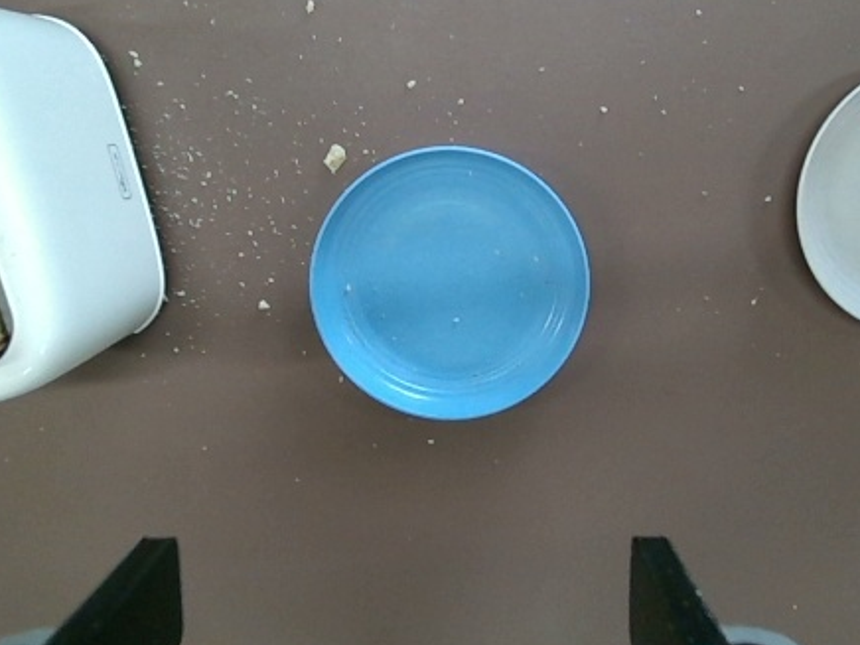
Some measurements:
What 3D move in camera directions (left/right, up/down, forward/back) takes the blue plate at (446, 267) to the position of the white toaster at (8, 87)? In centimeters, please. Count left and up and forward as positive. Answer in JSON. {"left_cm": 23.3, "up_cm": 9.7, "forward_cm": -14.9}
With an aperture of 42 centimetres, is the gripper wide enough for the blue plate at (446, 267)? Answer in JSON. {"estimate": true}
